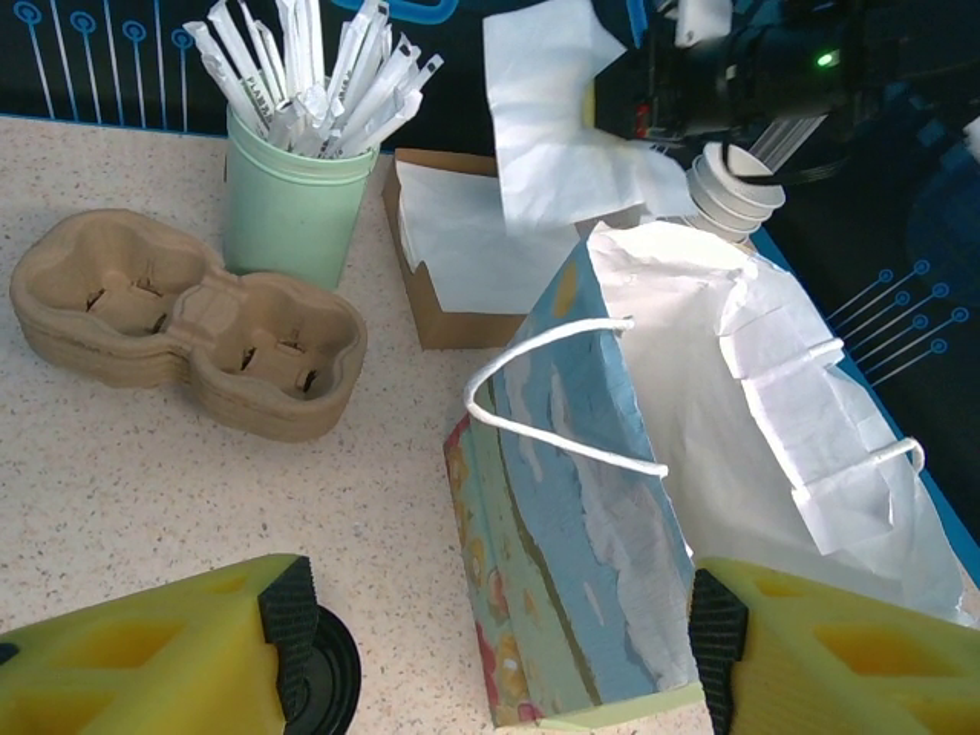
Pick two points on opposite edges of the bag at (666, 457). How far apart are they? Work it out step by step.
Physical span ≈ 27.7 cm
Opposite edges: (460, 521), (867, 395)
Span in pixels = √((867 - 460)² + (521 - 395)²) = 426 px
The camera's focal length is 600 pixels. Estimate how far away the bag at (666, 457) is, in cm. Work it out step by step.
Depth = focal length · physical span / span in pixels = 600 · 27.7 / 426 = 39.0 cm
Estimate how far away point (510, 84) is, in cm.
43.1
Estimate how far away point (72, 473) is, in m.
0.386
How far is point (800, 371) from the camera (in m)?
0.322
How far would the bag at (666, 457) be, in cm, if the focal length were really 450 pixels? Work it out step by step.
Depth = focal length · physical span / span in pixels = 450 · 27.7 / 426 = 29.3 cm
